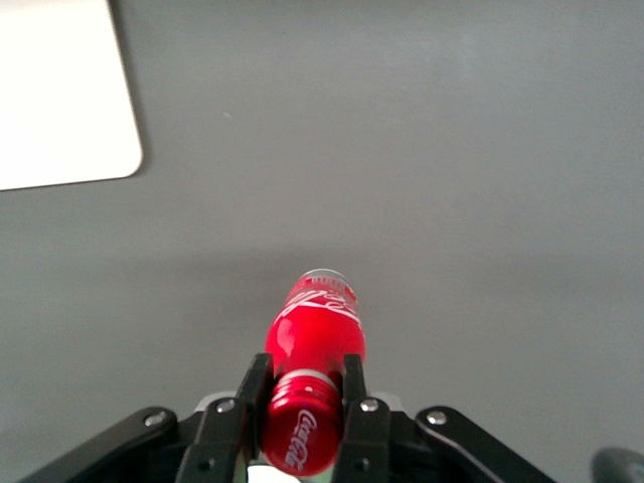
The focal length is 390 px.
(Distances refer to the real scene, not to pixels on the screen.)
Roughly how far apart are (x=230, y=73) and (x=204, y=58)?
3.7 centimetres

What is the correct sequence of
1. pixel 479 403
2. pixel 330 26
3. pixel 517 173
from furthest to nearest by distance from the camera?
pixel 479 403 > pixel 517 173 > pixel 330 26

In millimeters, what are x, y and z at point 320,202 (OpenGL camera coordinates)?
(-8, 53, -522)

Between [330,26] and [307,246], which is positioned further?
[307,246]

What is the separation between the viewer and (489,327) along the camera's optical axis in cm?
56.1

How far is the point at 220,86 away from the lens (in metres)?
0.488

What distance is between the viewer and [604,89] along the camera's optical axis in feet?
1.559

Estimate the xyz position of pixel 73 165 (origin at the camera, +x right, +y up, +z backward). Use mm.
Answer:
(-341, 103, -518)

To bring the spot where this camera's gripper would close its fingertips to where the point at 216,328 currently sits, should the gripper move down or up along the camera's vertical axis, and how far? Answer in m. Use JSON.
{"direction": "down", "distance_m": 0.075}

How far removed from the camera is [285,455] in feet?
0.380

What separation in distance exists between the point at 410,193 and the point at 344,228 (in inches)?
3.90

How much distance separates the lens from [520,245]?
529 millimetres

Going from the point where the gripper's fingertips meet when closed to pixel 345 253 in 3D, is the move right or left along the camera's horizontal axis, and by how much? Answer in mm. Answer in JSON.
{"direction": "right", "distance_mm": 36}

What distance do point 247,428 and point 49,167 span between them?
561mm

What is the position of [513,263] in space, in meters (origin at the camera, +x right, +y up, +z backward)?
(0.260, -0.029, -0.535)

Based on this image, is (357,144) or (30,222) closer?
(357,144)

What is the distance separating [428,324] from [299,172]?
28.4 cm

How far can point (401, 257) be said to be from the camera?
53.7cm

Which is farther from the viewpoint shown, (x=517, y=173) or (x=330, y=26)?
(x=517, y=173)

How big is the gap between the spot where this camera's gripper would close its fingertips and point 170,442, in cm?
6.1

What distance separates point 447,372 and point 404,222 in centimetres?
24.2

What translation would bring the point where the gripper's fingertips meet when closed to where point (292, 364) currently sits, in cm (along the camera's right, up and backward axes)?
(-0.3, 0.9, 1.5)

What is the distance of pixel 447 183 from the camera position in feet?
1.677

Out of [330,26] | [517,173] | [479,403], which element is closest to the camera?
[330,26]

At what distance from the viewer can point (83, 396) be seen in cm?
61.1

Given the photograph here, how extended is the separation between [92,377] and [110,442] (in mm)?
617

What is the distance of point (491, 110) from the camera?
48.6cm
